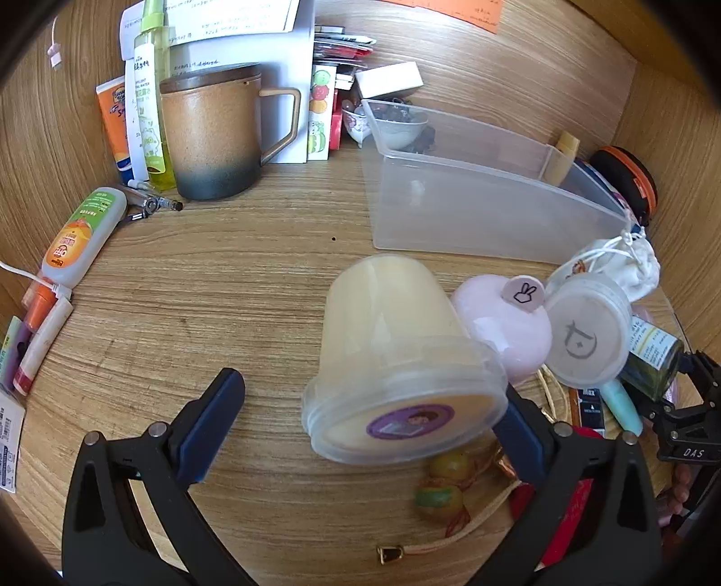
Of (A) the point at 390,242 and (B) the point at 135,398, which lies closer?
(B) the point at 135,398

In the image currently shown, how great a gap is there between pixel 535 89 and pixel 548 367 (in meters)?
0.420

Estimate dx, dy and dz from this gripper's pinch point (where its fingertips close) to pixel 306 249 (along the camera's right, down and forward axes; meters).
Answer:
(-0.036, -0.062, 0.051)

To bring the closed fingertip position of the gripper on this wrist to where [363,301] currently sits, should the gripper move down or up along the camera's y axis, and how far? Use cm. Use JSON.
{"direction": "up", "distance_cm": 3.1}

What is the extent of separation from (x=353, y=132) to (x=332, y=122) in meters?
0.040

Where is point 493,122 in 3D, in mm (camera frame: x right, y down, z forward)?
(206, -261, 335)

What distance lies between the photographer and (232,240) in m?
0.180

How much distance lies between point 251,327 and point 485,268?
0.544 feet

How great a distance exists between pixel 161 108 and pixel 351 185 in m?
0.198

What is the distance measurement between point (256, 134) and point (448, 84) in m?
0.282

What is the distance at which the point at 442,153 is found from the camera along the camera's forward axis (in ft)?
0.921

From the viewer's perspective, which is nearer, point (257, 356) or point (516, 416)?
point (516, 416)

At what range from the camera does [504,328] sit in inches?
4.33

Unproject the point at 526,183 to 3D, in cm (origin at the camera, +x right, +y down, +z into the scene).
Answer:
(10.5, -6.8, 14.3)

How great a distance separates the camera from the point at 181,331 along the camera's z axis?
0.423 feet

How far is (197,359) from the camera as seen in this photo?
121 millimetres

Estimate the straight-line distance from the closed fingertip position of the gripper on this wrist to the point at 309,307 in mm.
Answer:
44

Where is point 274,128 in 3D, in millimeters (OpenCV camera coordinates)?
(-82, -155, 222)

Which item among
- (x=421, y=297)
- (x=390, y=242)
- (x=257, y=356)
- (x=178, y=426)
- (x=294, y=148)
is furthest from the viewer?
(x=294, y=148)

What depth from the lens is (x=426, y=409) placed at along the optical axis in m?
0.067

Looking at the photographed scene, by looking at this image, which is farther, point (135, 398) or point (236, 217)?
point (236, 217)

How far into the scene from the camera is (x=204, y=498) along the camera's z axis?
0.078 meters

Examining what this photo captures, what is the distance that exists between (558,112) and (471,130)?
24.7 cm

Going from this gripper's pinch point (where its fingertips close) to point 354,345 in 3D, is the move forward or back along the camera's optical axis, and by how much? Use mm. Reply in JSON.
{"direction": "back", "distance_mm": 49}

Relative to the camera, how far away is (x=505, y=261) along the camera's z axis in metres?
0.203

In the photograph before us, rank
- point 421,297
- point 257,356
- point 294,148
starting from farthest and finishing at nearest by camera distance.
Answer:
point 294,148 > point 257,356 > point 421,297

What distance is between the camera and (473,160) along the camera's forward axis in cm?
28.3
